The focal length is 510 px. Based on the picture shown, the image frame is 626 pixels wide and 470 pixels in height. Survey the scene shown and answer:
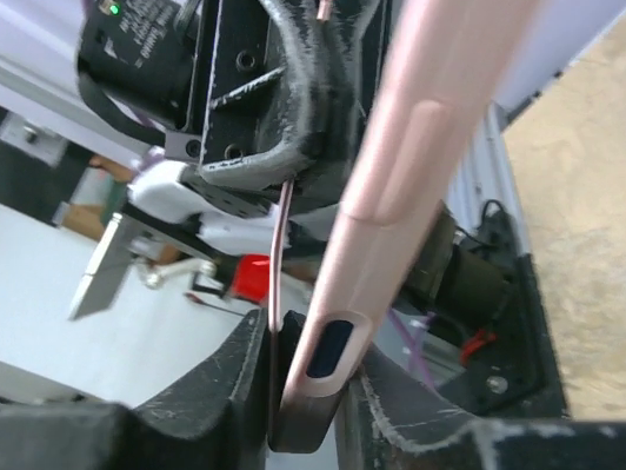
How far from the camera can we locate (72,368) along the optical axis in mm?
2424

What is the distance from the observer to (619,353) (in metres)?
0.333

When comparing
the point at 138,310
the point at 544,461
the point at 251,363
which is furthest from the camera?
the point at 138,310

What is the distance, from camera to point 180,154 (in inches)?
6.76

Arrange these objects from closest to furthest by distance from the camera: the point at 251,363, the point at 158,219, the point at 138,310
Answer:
the point at 251,363, the point at 158,219, the point at 138,310

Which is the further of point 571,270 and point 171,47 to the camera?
point 571,270

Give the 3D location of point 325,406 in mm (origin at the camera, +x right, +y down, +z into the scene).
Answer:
(2, 32, 94)

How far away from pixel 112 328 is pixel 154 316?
0.246 meters

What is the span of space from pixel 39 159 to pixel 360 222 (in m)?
1.199

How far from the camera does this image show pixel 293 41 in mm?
110

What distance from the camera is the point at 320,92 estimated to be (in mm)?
95

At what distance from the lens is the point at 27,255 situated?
8.587ft

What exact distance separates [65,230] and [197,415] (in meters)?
3.069

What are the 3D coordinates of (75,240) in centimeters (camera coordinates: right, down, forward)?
(-132.1, 3.4, 281.8)

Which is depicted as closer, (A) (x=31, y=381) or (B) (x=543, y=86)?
(B) (x=543, y=86)

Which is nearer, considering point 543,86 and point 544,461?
point 544,461

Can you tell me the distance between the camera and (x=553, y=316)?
40.0cm

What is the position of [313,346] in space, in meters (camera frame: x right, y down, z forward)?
(0.000, 0.018, 0.083)

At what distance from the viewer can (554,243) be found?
435 mm

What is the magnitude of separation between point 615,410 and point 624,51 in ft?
1.077

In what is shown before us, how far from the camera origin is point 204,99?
0.179 m

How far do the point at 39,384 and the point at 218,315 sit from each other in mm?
1020

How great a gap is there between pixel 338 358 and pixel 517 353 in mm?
364
